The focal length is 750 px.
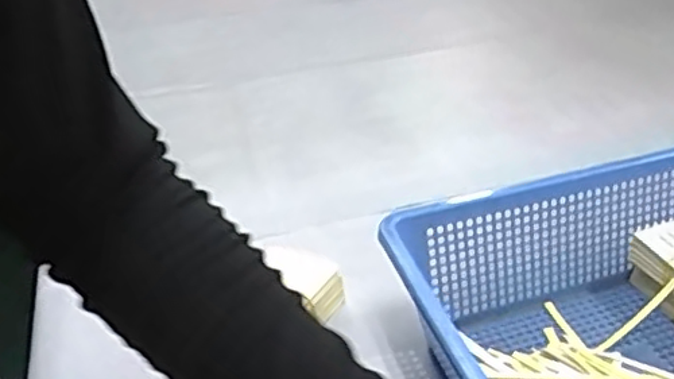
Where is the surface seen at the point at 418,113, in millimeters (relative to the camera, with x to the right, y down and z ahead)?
(96, -87, 869)

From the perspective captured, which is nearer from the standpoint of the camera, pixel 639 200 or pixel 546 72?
pixel 639 200

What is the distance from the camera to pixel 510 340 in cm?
56.1

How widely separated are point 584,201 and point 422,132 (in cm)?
30.2

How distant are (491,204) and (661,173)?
143mm

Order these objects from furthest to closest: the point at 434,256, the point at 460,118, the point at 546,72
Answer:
the point at 546,72 > the point at 460,118 > the point at 434,256

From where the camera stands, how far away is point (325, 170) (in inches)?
31.73

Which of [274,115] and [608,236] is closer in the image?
[608,236]

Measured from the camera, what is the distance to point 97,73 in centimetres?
30.8

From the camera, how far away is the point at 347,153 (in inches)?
32.48

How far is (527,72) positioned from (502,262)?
49.0cm

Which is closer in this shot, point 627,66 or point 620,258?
point 620,258

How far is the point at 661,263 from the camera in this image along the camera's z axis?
536 millimetres

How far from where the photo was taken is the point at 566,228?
1.845 feet

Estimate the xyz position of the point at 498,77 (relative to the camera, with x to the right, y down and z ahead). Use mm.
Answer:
(210, -145, 968)

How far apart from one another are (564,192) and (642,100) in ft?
1.210

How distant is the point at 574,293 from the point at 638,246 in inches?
2.45

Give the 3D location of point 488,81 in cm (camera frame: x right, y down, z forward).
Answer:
(19.6, -13.8, 96.0)

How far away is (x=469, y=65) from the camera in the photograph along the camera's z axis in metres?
1.004

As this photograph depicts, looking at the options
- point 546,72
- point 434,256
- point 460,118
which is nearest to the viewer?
point 434,256

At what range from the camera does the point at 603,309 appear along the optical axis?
574 mm

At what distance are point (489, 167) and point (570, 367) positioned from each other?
0.301 meters

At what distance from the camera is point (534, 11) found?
1.200 meters
